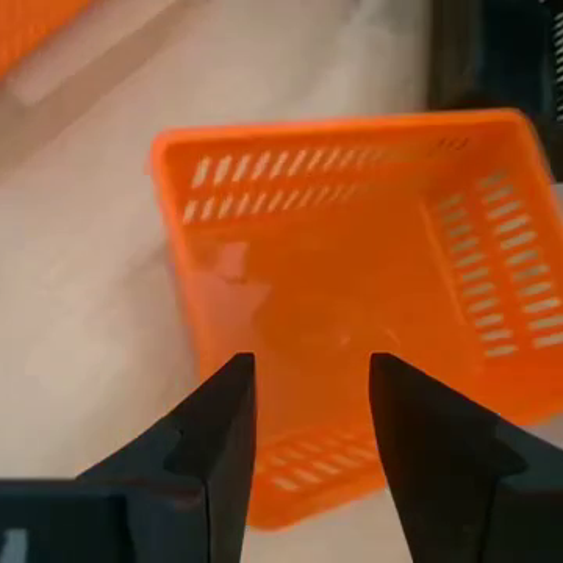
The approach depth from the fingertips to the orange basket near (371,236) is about 5.0 in.
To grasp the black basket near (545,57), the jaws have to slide right.
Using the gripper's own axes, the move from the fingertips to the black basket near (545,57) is 6.2 in to the right, 3.1 in up and 9.8 in forward.
